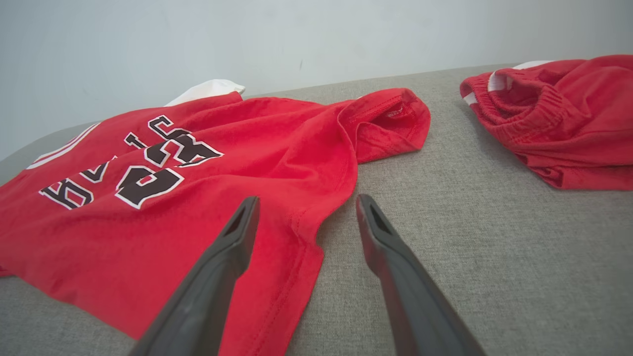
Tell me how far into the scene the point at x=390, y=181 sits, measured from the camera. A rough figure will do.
The camera is 19 cm from the point at x=390, y=181.
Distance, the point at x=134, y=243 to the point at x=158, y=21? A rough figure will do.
About 54 cm apart.
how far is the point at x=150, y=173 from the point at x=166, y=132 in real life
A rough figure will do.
6 cm or so.
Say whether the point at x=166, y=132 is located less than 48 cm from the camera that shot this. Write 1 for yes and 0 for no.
1
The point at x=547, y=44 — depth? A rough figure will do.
I'd say 45 cm.
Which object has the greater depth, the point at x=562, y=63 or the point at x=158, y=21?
The point at x=158, y=21 sits farther back.
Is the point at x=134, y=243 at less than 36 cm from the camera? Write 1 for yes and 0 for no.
1
